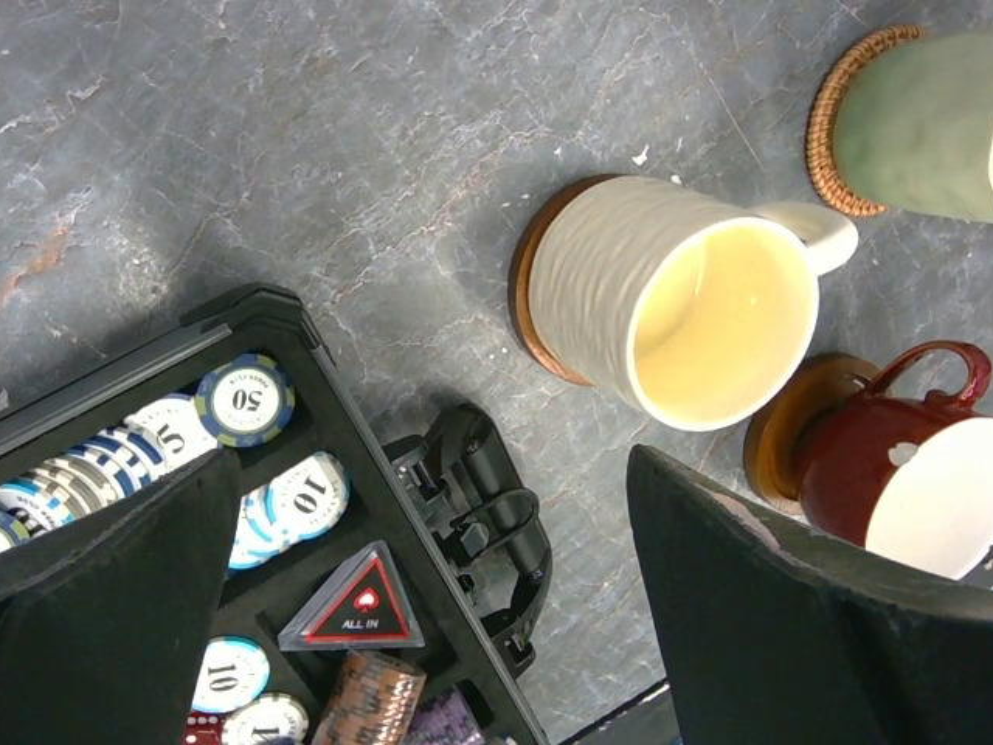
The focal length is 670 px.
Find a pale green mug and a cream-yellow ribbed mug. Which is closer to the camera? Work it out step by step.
Pale green mug: at (961, 123), depth ≈ 28.8 cm
Cream-yellow ribbed mug: at (667, 303), depth ≈ 34.4 cm
Depths: 28.8 < 34.4
Answer: pale green mug
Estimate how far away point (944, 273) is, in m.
0.427
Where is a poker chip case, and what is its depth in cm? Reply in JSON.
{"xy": [247, 322], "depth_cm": 25.3}
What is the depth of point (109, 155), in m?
0.265
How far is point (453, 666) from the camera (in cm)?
34.2
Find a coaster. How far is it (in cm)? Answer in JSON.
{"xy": [823, 151], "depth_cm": 36.0}
